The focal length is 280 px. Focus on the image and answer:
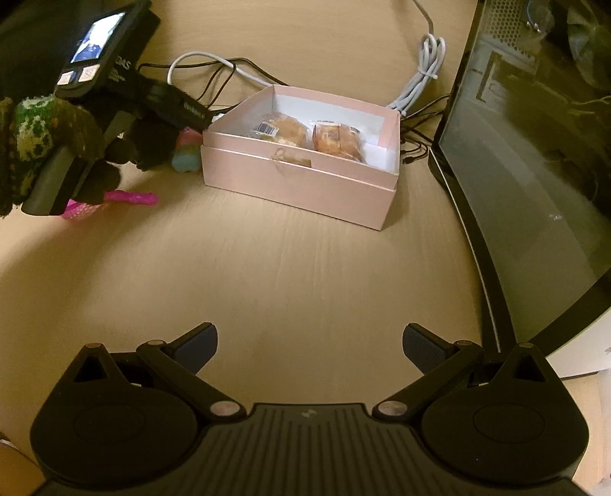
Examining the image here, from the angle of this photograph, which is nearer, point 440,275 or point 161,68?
point 440,275

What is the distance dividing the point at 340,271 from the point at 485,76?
31.5 cm

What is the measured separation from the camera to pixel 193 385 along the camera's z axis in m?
0.060

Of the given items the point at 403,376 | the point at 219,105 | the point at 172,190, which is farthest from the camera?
the point at 219,105

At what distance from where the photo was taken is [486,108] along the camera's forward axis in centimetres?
24.0

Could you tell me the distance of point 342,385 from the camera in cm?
16.2

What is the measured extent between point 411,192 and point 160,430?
34.7cm

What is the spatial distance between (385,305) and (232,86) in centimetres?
44.4

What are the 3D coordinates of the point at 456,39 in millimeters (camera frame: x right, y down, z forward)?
(256, -338, 295)

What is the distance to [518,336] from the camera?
0.478 ft

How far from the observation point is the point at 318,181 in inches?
9.62

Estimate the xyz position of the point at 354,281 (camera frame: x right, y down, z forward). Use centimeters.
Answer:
(4.6, 2.8, 22.1)

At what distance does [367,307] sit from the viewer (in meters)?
0.205

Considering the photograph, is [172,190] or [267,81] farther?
[267,81]

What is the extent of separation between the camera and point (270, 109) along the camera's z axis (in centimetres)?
36.8

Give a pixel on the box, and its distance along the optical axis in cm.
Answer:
(298, 183), 25.3 cm

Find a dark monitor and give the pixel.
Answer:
(534,152)

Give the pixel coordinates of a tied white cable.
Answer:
(424,72)

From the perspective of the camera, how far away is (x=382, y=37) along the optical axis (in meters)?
0.331

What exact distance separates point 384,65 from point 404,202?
9.98 inches
